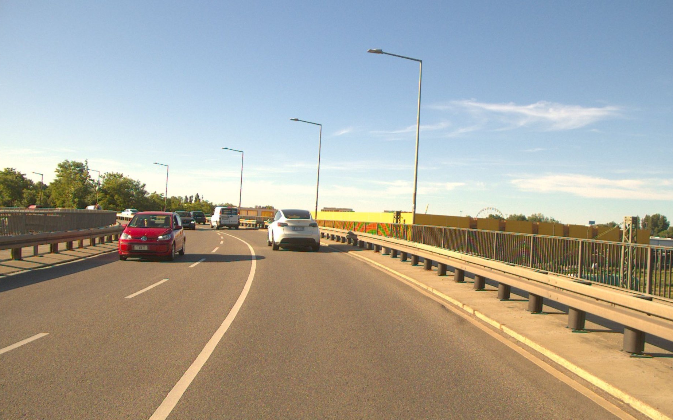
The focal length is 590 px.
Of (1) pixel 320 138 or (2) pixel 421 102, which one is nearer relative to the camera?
(2) pixel 421 102

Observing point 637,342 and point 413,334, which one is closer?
point 637,342

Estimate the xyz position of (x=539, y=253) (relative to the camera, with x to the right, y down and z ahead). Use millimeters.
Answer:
(5247, 1072, 15208)

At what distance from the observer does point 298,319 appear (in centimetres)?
830

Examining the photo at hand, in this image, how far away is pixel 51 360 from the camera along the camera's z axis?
19.3 feet

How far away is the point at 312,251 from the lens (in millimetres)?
22442

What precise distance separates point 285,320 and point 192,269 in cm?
722

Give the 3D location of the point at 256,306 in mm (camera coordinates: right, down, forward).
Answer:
(-1277, 1466, 9429)

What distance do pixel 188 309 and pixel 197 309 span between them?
0.14m

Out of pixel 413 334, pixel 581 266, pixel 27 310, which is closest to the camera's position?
pixel 413 334

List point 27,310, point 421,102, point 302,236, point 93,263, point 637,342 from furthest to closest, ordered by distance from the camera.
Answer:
point 421,102 > point 302,236 > point 93,263 > point 27,310 > point 637,342

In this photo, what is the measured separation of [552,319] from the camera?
814 centimetres

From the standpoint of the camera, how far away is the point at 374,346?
6814mm

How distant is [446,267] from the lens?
46.6 feet

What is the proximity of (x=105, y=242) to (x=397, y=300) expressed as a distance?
54.3 feet

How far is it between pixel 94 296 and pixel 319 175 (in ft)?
126

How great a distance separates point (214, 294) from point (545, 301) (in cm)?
562

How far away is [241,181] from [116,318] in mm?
64777

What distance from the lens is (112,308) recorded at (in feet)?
29.2

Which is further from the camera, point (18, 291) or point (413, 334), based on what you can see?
point (18, 291)

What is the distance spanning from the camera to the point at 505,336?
24.2ft

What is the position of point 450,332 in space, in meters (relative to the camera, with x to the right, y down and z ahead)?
(1.47, 1.51, 7.60)

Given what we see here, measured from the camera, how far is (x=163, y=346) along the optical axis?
663cm
